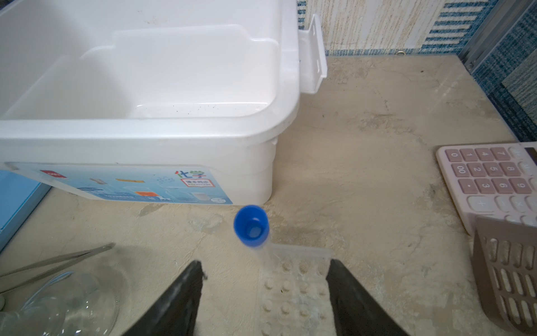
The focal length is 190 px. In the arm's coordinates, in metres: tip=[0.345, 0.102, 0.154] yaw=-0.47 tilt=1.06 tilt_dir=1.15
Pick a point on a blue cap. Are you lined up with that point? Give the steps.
Blue cap: at (250, 224)
Where the gripper would land if it went straight down: (274, 288)
Error right in the image: about -0.005 m
Error up in the image: about 0.018 m
Image right, in the arm's axes = (cos(yaw), sin(yaw)) = (cos(-0.47), sin(-0.47)) = (0.892, -0.453)
Image up, in the arm's axes = (-sin(yaw), cos(yaw)) = (0.453, 0.892)
Move = error right * image right + error up * image up = -0.005 * (0.892, -0.453) + 0.018 * (0.453, 0.892) = (0.004, 0.018) m
Target = tip + move = (0.345, 0.102) + (0.004, 0.018) = (0.349, 0.120) m
Distance to move = sqrt(0.004^2 + 0.018^2) = 0.018 m
Lined up (within 0.02 m)? 0.018 < 0.02, so yes
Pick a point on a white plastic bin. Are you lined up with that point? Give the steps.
White plastic bin: at (150, 95)
Where the gripper would land if it went straight down: (274, 288)
Error right in the image: about -0.217 m
Error up in the image: about 0.284 m
Image right, in the arm's axes = (cos(yaw), sin(yaw)) = (cos(-0.47), sin(-0.47)) = (0.892, -0.453)
Image up, in the arm's axes = (-sin(yaw), cos(yaw)) = (0.453, 0.892)
Move = error right * image right + error up * image up = -0.217 * (0.892, -0.453) + 0.284 * (0.453, 0.892) = (-0.065, 0.352) m
Target = tip + move = (0.345, 0.102) + (-0.065, 0.352) = (0.280, 0.454) m
Distance to move = sqrt((-0.065)^2 + 0.352^2) = 0.358 m
Lined up (within 0.02 m)? 0.358 >= 0.02, so no
